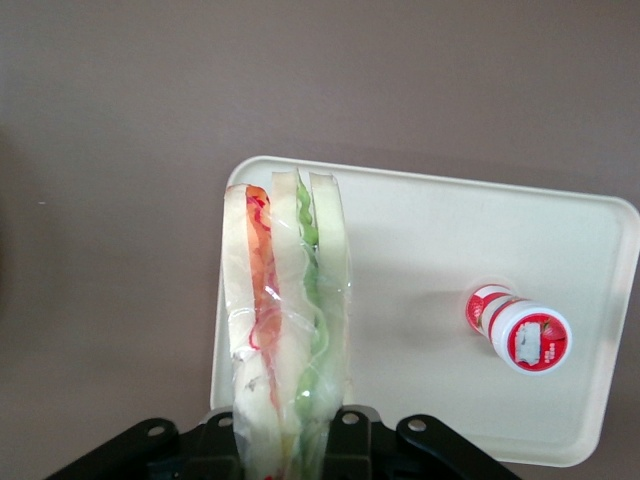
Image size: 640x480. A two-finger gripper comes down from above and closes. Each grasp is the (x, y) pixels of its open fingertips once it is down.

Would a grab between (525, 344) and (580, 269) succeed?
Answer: No

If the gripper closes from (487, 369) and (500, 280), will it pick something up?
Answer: Yes

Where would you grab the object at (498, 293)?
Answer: [[489, 364], [544, 290]]

